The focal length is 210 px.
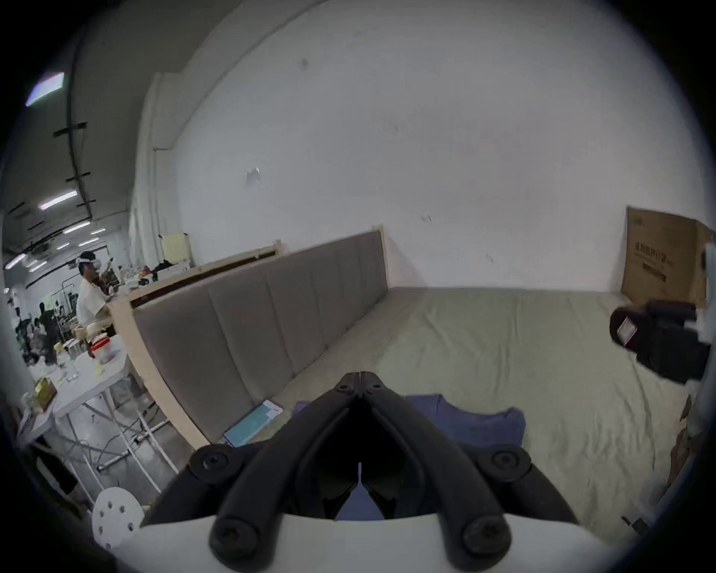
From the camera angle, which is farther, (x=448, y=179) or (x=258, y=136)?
(x=258, y=136)

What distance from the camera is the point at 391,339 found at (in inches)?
28.28

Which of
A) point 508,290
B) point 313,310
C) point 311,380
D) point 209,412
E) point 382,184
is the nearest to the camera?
point 209,412

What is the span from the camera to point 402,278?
1236 millimetres

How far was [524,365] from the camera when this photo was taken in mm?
441

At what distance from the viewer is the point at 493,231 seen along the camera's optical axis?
910mm

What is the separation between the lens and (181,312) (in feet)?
1.031

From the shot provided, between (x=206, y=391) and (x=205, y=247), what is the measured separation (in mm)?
2691

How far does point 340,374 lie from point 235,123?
2.362 meters

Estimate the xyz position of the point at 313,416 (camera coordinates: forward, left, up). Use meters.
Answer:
(0.071, 0.017, -0.049)

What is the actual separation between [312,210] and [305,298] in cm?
93.3

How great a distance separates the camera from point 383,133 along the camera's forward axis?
3.229 ft

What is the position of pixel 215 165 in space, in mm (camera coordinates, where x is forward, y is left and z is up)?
(1745, 1583, 1349)

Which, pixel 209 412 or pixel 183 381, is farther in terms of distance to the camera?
pixel 209 412

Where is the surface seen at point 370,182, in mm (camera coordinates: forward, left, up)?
(1122, -72, 605)

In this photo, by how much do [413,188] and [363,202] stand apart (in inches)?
12.23

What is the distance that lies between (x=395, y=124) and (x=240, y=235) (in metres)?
1.678

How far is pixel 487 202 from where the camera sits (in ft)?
2.872

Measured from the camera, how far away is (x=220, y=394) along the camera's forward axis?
373 mm

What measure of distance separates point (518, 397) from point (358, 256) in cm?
77.5

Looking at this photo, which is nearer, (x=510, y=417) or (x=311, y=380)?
(x=510, y=417)

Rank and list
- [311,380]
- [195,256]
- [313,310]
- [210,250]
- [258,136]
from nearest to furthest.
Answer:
1. [311,380]
2. [313,310]
3. [258,136]
4. [210,250]
5. [195,256]

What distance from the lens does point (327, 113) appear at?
1.065m
